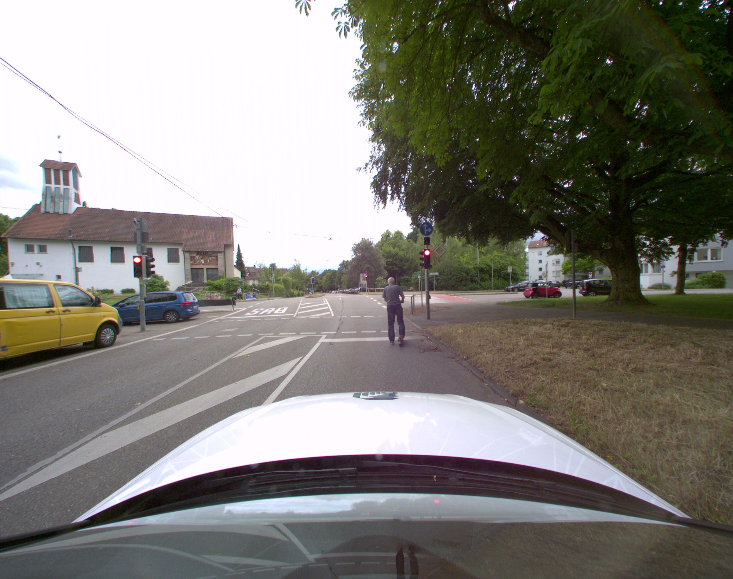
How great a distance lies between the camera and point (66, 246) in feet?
120

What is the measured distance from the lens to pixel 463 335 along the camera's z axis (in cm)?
697

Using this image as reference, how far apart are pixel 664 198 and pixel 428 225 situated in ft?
31.6

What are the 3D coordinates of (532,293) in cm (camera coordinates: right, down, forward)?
(1454, 45, 2480)

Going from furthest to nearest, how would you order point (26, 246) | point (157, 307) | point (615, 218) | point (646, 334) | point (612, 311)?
point (26, 246) → point (157, 307) → point (615, 218) → point (612, 311) → point (646, 334)

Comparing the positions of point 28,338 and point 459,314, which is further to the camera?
point 459,314

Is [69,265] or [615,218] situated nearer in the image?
[615,218]

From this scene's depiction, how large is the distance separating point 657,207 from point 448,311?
10.7 meters

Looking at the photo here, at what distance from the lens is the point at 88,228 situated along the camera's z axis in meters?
38.9

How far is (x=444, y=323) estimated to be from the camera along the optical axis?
10338mm

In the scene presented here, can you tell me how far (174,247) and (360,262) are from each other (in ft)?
99.2

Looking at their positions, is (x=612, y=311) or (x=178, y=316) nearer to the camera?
(x=612, y=311)

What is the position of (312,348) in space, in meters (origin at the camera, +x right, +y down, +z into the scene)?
(-1.51, 1.52, 6.97)

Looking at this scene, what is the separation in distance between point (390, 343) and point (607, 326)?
17.2 feet

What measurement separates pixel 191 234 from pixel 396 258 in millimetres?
38947

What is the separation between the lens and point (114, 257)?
39.1 m

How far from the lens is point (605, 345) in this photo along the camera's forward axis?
4.85 meters

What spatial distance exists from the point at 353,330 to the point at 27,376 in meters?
7.46

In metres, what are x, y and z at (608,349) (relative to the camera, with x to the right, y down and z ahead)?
(4.00, 1.03, 4.63)

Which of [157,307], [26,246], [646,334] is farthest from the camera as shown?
[26,246]

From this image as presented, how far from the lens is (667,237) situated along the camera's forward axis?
13524 millimetres

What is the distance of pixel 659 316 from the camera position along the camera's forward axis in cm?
876

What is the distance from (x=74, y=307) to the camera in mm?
7139
